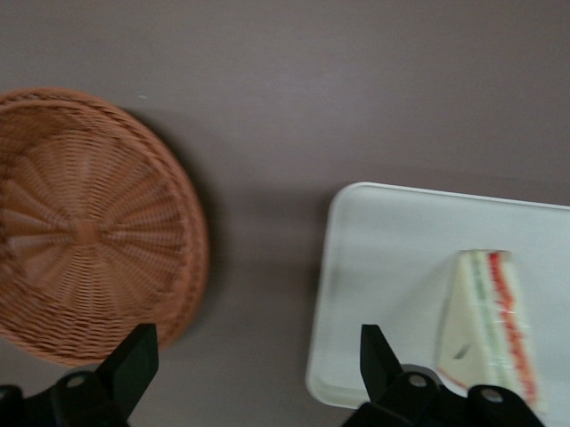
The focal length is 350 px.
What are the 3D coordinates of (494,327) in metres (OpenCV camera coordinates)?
(0.188, 0.099, 0.310)

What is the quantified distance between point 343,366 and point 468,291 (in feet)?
0.541

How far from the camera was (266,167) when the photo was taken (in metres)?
0.364

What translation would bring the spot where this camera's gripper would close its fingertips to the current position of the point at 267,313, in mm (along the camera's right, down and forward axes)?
(-11, 58, 236)

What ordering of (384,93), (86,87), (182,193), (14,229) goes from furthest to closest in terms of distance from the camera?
(14,229), (86,87), (384,93), (182,193)

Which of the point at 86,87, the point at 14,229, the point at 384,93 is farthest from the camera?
the point at 14,229

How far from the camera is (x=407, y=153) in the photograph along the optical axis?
348 millimetres

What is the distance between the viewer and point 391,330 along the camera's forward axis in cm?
38.9

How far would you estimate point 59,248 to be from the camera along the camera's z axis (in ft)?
1.293

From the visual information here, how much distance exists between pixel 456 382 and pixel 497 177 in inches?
8.31

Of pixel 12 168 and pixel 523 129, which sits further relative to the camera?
pixel 12 168

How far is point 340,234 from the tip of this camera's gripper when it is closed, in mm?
221

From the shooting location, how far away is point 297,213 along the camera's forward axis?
37.1 cm

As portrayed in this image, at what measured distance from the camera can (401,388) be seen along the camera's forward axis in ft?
0.328

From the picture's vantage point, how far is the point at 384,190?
35.7 centimetres

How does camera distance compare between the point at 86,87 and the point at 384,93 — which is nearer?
the point at 384,93

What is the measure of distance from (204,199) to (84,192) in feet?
0.435

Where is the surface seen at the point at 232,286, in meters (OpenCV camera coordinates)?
(-0.063, 0.079, 0.396)

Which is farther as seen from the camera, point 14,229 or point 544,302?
point 14,229

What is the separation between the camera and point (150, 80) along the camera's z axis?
1.162 ft

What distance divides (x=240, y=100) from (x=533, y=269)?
0.352 meters

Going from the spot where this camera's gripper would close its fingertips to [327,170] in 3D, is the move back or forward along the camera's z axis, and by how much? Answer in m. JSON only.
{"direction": "forward", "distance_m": 0.196}

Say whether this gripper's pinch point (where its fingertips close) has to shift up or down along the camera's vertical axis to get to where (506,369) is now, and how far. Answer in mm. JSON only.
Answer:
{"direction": "down", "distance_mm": 75}

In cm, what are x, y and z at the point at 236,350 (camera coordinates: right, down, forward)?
(-6.1, 15.9, 41.4)

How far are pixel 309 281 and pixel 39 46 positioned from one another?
14.87 inches

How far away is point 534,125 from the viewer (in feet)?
1.091

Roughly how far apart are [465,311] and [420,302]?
4.7 cm
